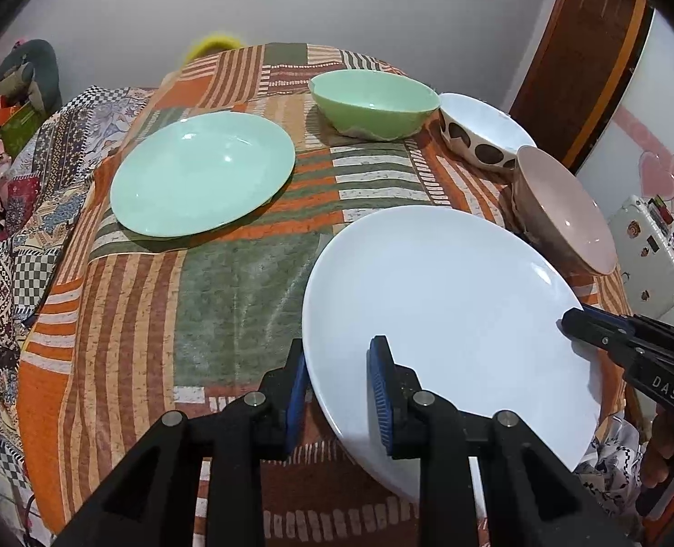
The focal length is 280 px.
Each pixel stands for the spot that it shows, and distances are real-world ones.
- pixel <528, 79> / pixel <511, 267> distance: 228.0 cm
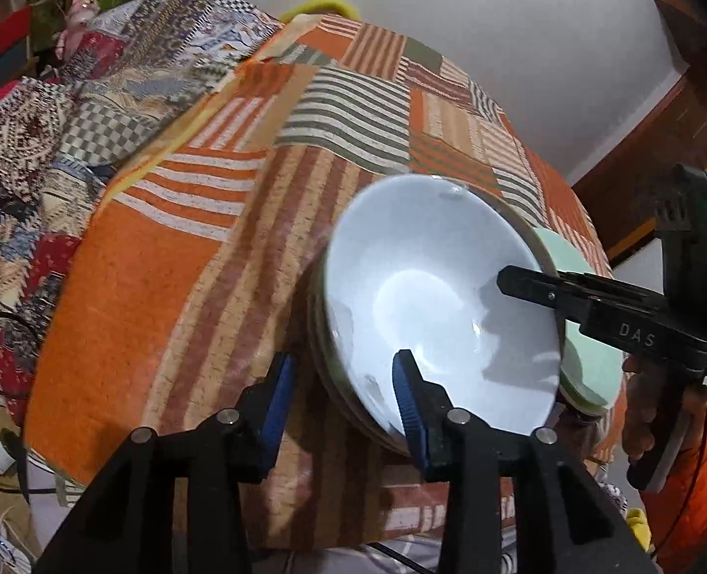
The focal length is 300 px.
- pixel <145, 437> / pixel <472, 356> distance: 16.3 cm
